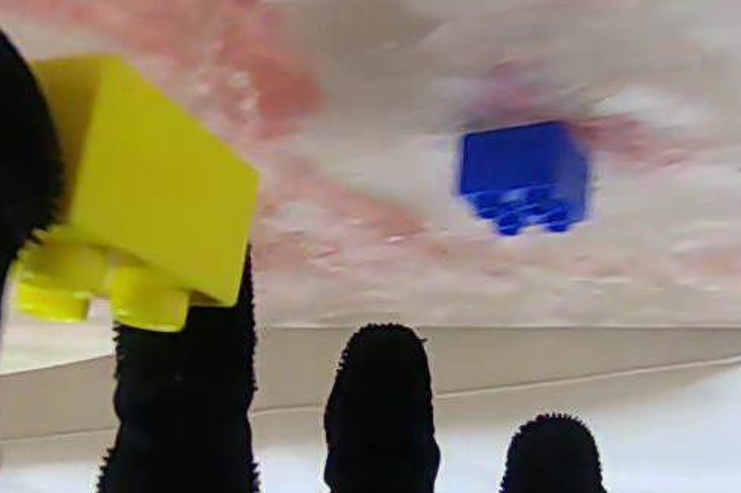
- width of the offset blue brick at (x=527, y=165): 4.1 centimeters
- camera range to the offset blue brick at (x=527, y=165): 23.7 centimeters
